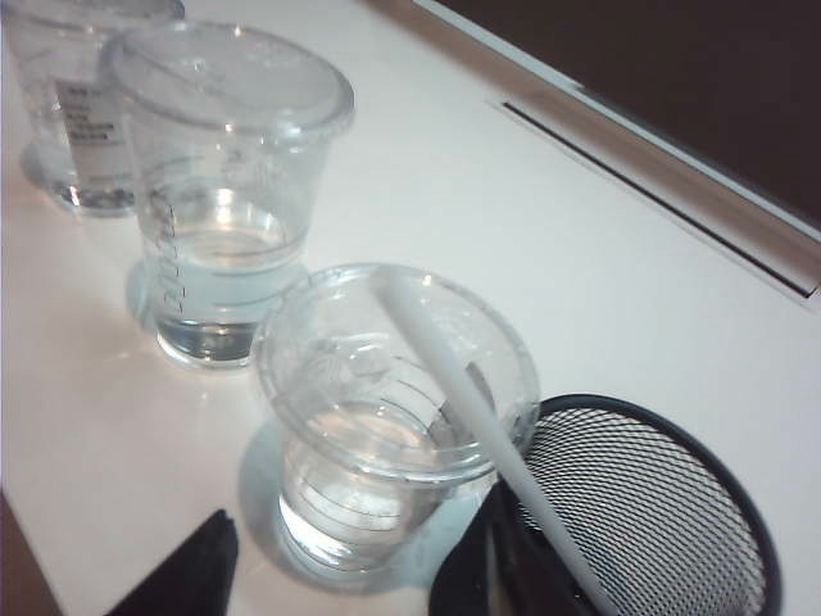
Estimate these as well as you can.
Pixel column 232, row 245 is eight centimetres above the work surface.
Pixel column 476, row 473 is eleven centimetres above the work surface.
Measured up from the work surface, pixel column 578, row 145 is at zero centimetres.
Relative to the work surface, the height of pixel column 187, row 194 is eleven centimetres.
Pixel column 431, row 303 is ten centimetres above the work surface.
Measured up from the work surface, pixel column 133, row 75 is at fourteen centimetres.
